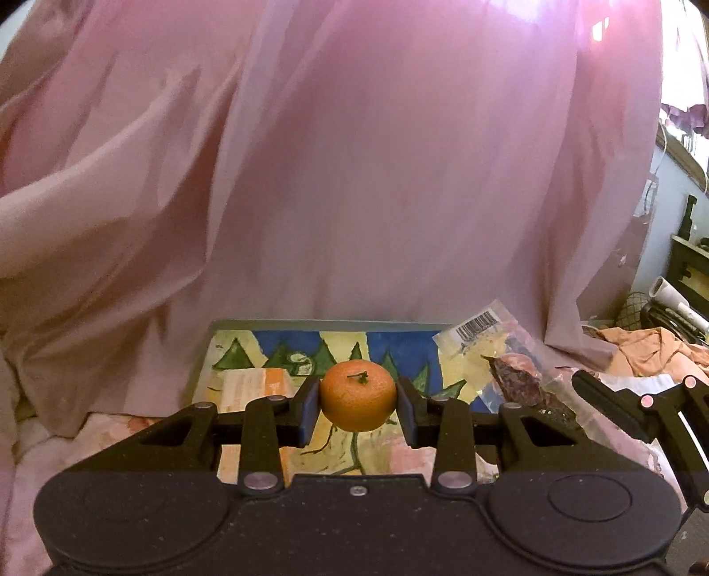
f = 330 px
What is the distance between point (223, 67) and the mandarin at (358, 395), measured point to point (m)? 0.343m
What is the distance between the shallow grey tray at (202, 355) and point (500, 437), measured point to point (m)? 0.288m
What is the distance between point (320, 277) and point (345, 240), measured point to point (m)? 0.054m
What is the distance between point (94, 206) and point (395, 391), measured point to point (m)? 0.235m
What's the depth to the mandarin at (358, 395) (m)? 0.138m
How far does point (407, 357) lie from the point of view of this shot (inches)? 14.9in
